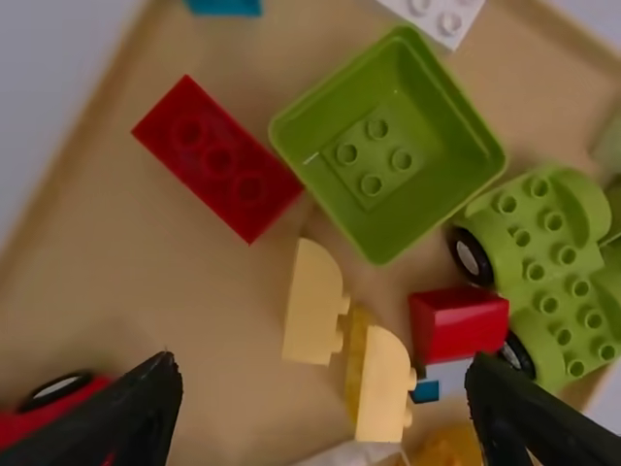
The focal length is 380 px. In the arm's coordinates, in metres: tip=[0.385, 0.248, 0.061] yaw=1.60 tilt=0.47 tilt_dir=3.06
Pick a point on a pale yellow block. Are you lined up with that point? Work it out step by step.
Pale yellow block: pixel (317, 300)
Spot straight below the gripper: (312, 324)
Error right in the picture ≈ 0.002 m
Error up in the picture ≈ 0.009 m
Picture right, in the arm's axes = (cos(yaw), sin(yaw)) = (cos(1.60), sin(1.60)) = (-0.029, 1.000)
Picture up, in the arm's axes = (-sin(yaw), cos(yaw)) = (-1.000, -0.029)
Move = error right * picture right + error up * picture up = 0.002 * (-0.029, 1.000) + 0.009 * (-1.000, -0.029) = (-0.009, 0.002) m
Goal = tip + move = (0.385, 0.248) + (-0.009, 0.002) = (0.376, 0.250) m
Length of the move = sqrt((-0.009)^2 + 0.002^2) = 0.009 m
Lined up (within 0.02 m)? 0.009 < 0.02, so yes
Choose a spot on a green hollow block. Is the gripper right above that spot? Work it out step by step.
Green hollow block: pixel (386, 143)
Spot straight below the gripper: (312, 324)
Error right in the picture ≈ 0.032 m
Error up in the picture ≈ 0.074 m
Picture right, in the arm's axes = (cos(yaw), sin(yaw)) = (cos(1.60), sin(1.60)) = (-0.029, 1.000)
Picture up, in the arm's axes = (-sin(yaw), cos(yaw)) = (-1.000, -0.029)
Move = error right * picture right + error up * picture up = 0.032 * (-0.029, 1.000) + 0.074 * (-1.000, -0.029) = (-0.075, 0.030) m
Goal = tip + move = (0.385, 0.248) + (-0.075, 0.030) = (0.310, 0.278) m
Length of the move = sqrt((-0.075)^2 + 0.030^2) = 0.081 m
Lined up (within 0.02 m)? 0.081 >= 0.02, so no
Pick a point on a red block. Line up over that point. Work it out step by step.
Red block: pixel (201, 145)
Spot straight below the gripper: (312, 324)
Error right in the picture ≈ -0.045 m
Error up in the picture ≈ 0.072 m
Picture right, in the arm's axes = (cos(yaw), sin(yaw)) = (cos(1.60), sin(1.60)) = (-0.029, 1.000)
Picture up, in the arm's axes = (-sin(yaw), cos(yaw)) = (-1.000, -0.029)
Move = error right * picture right + error up * picture up = -0.045 * (-0.029, 1.000) + 0.072 * (-1.000, -0.029) = (-0.071, -0.047) m
Goal = tip + move = (0.385, 0.248) + (-0.071, -0.047) = (0.314, 0.201) m
Length of the move = sqrt((-0.071)^2 + (-0.047)^2) = 0.085 m
Lined up to begin with (within 0.02 m)? 0.085 >= 0.02, so no
